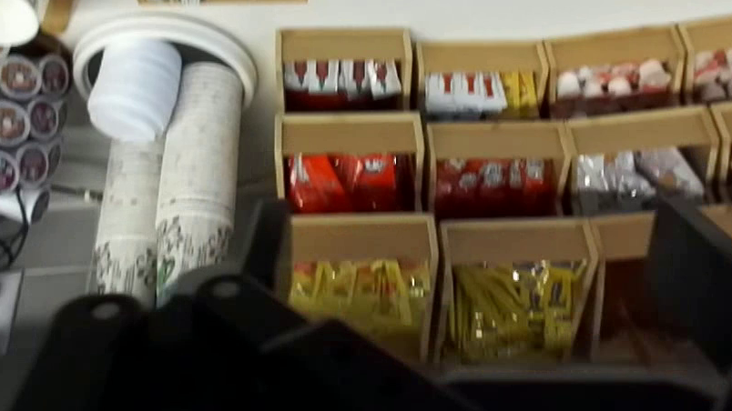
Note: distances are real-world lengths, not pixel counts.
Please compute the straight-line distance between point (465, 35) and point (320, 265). Roughly 363 mm.
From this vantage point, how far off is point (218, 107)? Roughly 798 mm.
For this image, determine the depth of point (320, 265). Roughly 672 mm.
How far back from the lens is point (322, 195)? Roughly 770 mm.
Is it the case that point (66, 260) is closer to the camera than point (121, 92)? No.
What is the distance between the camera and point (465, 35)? Roughly 833 mm.
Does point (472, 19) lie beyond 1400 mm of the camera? No.
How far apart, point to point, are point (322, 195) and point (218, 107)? Roughly 171 mm.
